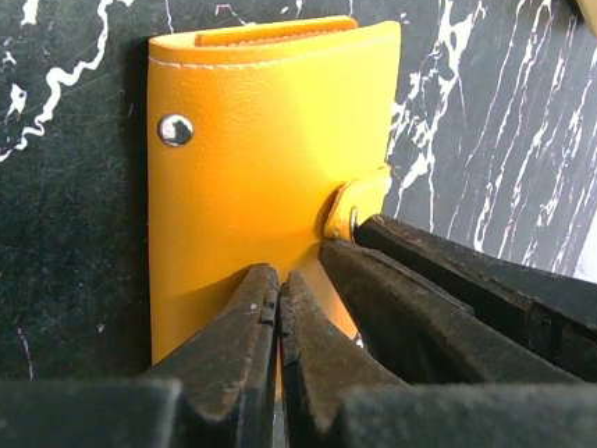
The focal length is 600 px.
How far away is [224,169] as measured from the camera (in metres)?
0.121

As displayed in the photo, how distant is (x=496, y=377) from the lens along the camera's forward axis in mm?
111

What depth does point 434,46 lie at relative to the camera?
0.695 ft

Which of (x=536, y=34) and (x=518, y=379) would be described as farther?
(x=536, y=34)

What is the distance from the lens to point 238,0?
129 mm

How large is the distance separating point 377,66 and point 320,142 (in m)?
0.025

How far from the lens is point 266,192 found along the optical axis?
0.435ft

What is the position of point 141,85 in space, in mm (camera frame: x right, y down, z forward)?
(-31, -27, 116)

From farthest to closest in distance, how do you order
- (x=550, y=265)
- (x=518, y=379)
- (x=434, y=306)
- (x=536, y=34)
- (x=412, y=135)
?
1. (x=550, y=265)
2. (x=536, y=34)
3. (x=412, y=135)
4. (x=434, y=306)
5. (x=518, y=379)

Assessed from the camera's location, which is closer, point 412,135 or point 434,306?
point 434,306

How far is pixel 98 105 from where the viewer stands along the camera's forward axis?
0.110 meters

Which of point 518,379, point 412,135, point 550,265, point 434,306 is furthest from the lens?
point 550,265

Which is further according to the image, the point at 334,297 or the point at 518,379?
the point at 334,297

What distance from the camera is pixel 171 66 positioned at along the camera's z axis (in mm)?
109

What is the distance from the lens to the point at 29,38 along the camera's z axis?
9.5cm

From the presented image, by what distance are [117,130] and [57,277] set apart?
31mm

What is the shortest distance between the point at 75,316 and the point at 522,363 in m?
0.088

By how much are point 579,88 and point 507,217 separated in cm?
11.4

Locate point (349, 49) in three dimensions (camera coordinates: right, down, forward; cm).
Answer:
(1.1, -3.9, 13.3)

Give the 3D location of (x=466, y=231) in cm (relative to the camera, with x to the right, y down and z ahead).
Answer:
(8.7, 0.4, 31.5)

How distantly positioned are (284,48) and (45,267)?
0.206ft

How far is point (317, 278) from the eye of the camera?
6.36 inches

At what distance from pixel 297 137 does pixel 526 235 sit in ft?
1.125
